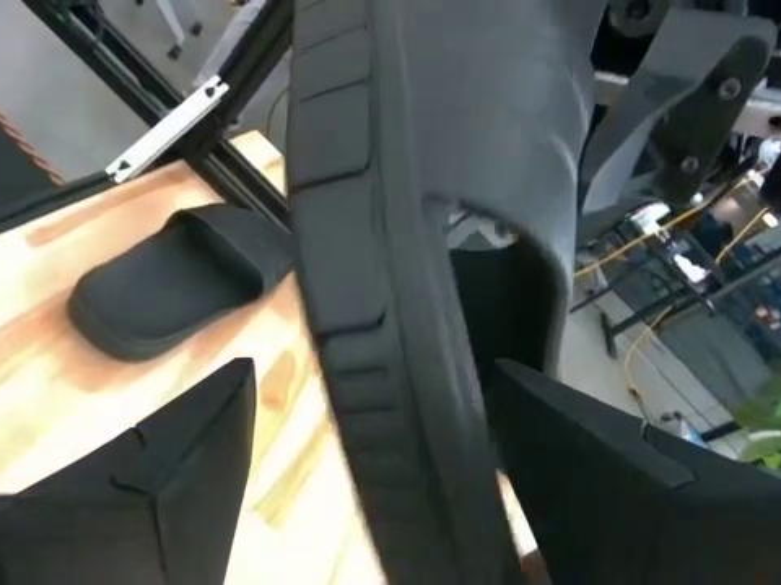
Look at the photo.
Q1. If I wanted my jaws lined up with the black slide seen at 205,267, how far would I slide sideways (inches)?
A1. Close to 5.2 inches to the left.

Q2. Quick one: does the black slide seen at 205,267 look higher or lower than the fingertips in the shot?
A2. The black slide seen at 205,267 is higher in the shot.

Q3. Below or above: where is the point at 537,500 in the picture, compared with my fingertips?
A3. In the picture, the point at 537,500 is below the fingertips.

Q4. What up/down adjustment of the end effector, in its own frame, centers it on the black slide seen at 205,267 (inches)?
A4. Move 3.9 inches down.

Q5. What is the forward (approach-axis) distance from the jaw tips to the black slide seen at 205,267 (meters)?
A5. 0.374 meters ahead.

